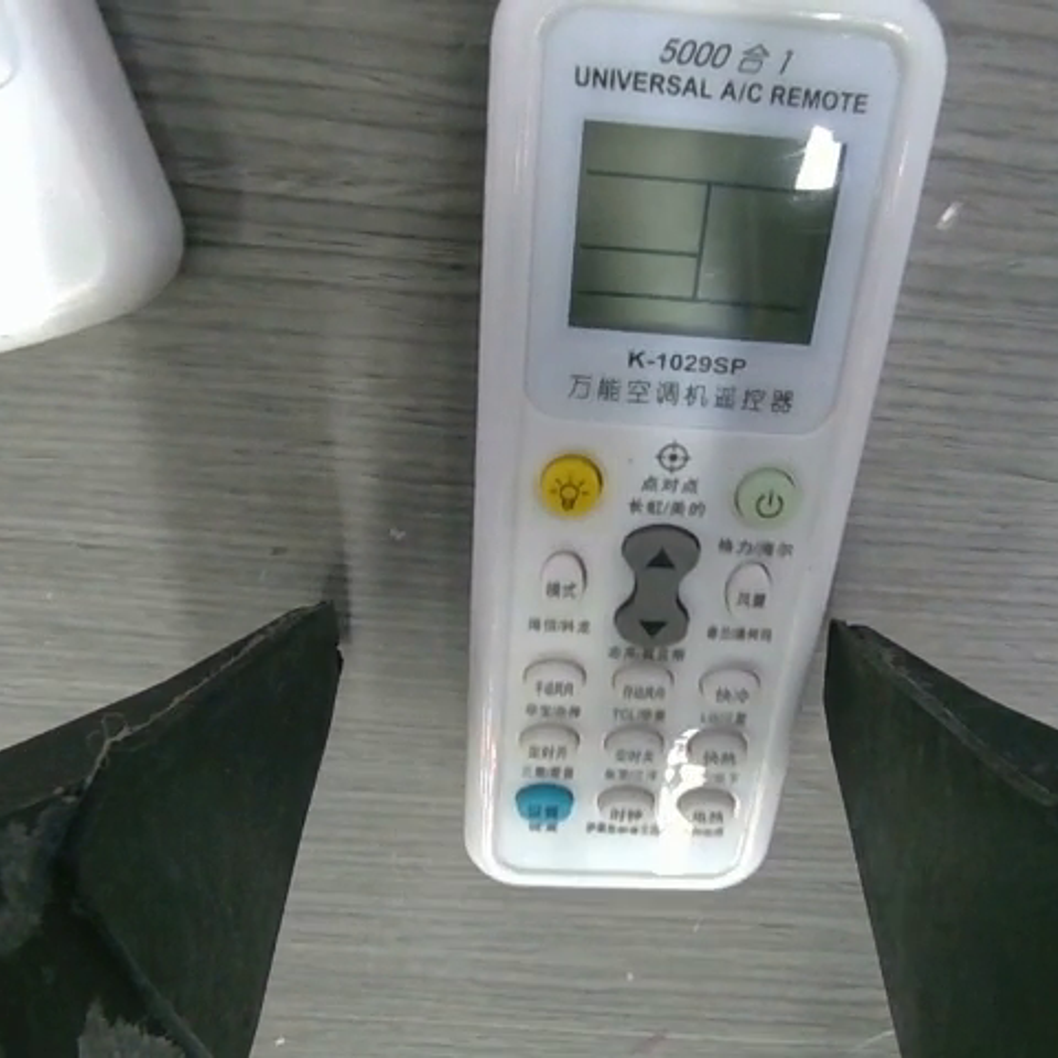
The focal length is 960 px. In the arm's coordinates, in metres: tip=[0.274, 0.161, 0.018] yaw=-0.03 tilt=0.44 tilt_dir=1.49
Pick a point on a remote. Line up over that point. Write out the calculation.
Remote: pixel (710, 126)
Where the gripper would land: (576, 640)
Error right in the image ≈ 0.015 m
Error up in the image ≈ 0.075 m
Image right, in the arm's axes = (cos(yaw), sin(yaw)) = (cos(-0.03), sin(-0.03)) = (1.000, -0.030)
Image up, in the arm's axes = (-sin(yaw), cos(yaw)) = (0.030, 1.000)
Move = error right × image right + error up × image up = 0.015 × (1.000, -0.030) + 0.075 × (0.030, 1.000) = (0.017, 0.075) m
New position = tip + move = (0.274, 0.161) + (0.017, 0.075) = (0.291, 0.236) m
Length of the move = √(0.017² + 0.075²) = 0.077 m
Lined up before moving (within 0.02 m)? 0.077 ≥ 0.02, so no
